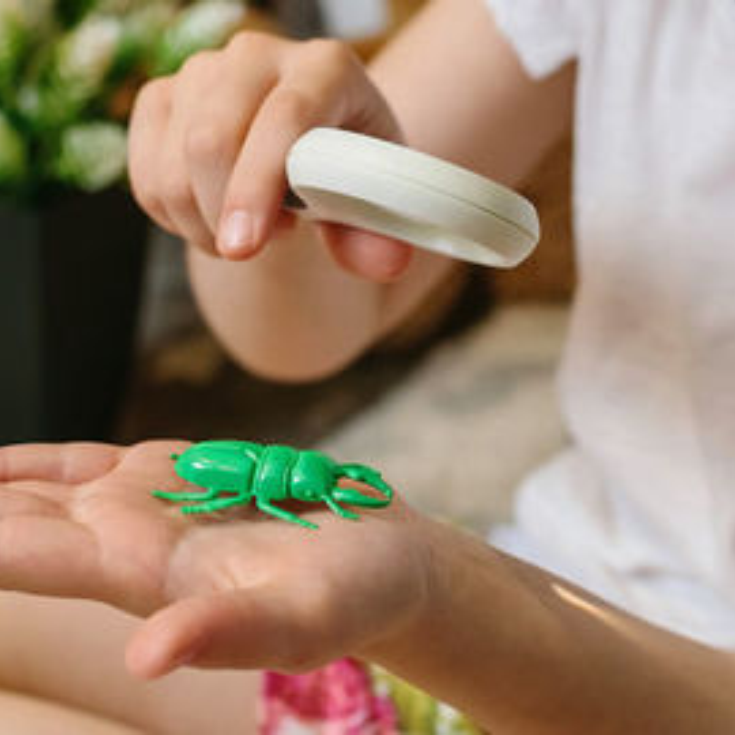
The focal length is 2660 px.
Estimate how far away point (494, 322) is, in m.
1.290
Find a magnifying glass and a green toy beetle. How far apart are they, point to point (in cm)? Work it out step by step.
Magnifying glass: pixel (409, 197), depth ≈ 52.6 cm
Green toy beetle: pixel (270, 480), depth ≈ 52.7 cm
Difference across the image ≈ 6.2 cm
Depth difference = 52.7 - 52.6 = 0.1 cm
Distance = √(difference across the image² + depth difference²) = √(6.2² + 0.1²) = 6.2 cm
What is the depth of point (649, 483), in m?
0.732
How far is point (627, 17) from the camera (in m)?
0.694
